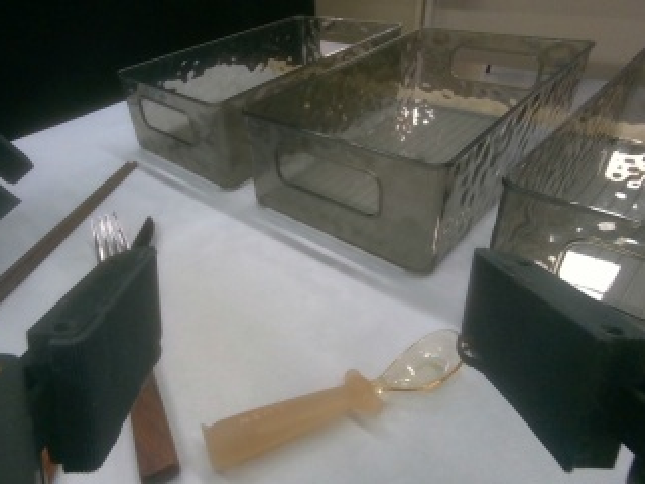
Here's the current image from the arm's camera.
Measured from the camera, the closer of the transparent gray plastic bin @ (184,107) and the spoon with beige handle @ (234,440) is the spoon with beige handle.
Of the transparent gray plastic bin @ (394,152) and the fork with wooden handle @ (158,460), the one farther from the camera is the transparent gray plastic bin.
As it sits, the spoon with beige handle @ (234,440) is 1.6 cm tall.
